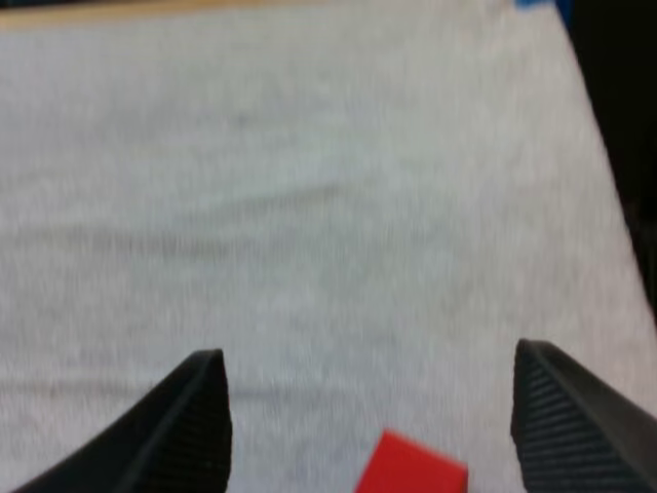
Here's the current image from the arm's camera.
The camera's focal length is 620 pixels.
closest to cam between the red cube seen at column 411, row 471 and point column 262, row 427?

The red cube seen at column 411, row 471 is nearer.

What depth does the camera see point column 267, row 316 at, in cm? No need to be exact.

42 centimeters, roughly.

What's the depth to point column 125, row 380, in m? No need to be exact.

Close to 0.40 meters.

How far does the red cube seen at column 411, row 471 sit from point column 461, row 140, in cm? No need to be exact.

About 32 centimeters, straight-line.

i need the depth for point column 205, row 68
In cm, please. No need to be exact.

The camera is 61 centimeters from point column 205, row 68.

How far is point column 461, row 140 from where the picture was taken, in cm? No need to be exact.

Maybe 51 centimeters.

